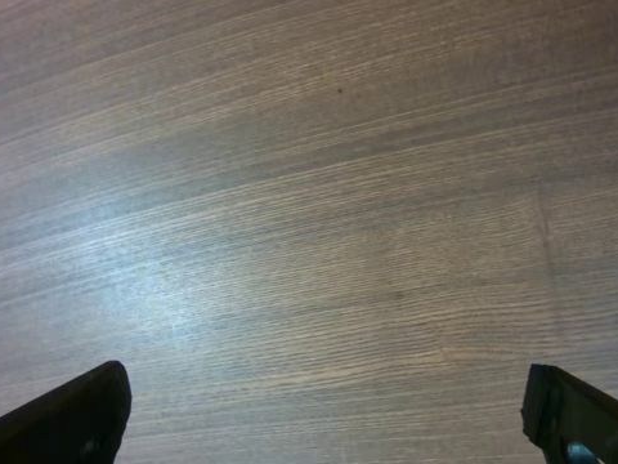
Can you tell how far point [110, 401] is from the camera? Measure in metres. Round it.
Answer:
About 0.09 m.
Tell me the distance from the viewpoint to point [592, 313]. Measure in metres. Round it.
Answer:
About 0.25 m.
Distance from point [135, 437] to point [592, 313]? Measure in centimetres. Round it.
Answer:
About 33 cm.
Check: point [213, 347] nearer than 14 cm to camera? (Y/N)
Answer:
N.
